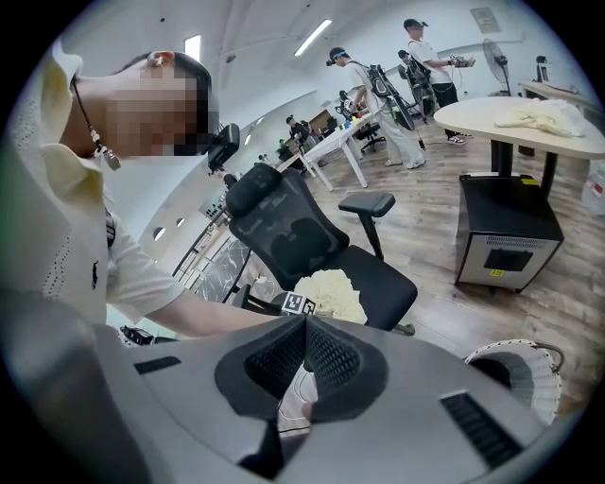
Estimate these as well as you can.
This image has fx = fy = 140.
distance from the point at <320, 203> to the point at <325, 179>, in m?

0.548 m

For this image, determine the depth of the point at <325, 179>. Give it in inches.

110.6 in

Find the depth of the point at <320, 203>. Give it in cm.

284.5 cm

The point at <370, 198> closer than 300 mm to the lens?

no

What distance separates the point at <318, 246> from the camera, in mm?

836 mm

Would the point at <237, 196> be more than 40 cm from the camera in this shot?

yes

